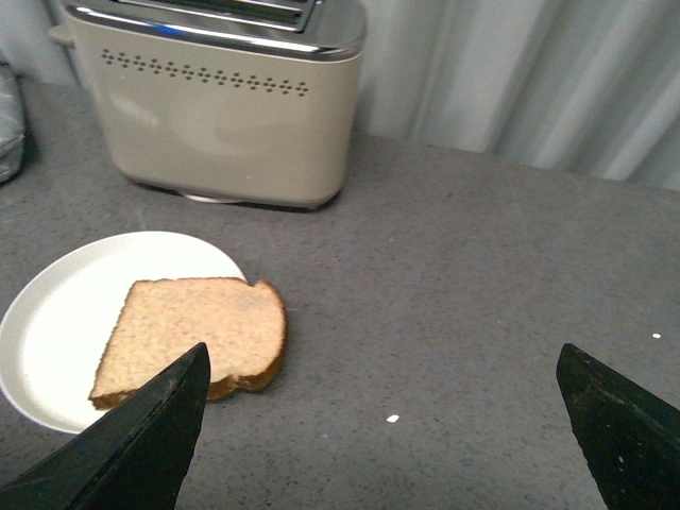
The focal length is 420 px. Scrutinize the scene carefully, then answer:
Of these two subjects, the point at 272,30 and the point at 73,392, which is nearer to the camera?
the point at 73,392

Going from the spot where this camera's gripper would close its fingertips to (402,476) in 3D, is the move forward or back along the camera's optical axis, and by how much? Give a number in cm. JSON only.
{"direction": "forward", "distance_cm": 19.6}

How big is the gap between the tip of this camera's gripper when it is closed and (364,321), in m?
0.281

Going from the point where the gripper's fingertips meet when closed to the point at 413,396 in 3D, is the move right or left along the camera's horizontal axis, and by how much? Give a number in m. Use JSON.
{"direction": "right", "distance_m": 0.050}

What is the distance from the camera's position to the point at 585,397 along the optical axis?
0.088 metres

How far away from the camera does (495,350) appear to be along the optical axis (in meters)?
0.376

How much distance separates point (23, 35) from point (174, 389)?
650 millimetres

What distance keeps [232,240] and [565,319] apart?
1.110 ft

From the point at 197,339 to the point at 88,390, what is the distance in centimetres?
8.5

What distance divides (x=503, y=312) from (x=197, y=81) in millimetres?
344

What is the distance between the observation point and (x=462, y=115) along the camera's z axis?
0.579 meters

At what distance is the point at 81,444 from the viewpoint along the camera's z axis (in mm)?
67

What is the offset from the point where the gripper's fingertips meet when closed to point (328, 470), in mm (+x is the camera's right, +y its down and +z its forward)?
(-16, 124, 193)

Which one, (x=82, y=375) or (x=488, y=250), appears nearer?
(x=82, y=375)

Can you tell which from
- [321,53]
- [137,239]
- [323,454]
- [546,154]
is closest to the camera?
[323,454]

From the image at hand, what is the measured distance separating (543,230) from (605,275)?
3.23 inches

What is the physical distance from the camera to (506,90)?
530 millimetres

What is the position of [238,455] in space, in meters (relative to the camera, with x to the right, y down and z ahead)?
(-0.071, 0.136, 0.292)

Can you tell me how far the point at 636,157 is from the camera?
57.4 cm

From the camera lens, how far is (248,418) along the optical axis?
31.0 cm

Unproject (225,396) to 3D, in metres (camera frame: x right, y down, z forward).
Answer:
(-0.087, 0.103, 0.318)

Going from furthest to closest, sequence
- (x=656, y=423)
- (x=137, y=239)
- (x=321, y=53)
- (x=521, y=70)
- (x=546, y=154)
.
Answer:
(x=546, y=154), (x=521, y=70), (x=137, y=239), (x=321, y=53), (x=656, y=423)

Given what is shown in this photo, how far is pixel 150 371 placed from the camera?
0.977 ft

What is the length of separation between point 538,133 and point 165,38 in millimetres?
492

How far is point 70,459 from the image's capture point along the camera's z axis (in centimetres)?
6.4

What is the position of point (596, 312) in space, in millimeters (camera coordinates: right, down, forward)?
(257, 53, 422)

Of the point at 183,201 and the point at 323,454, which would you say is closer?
the point at 323,454
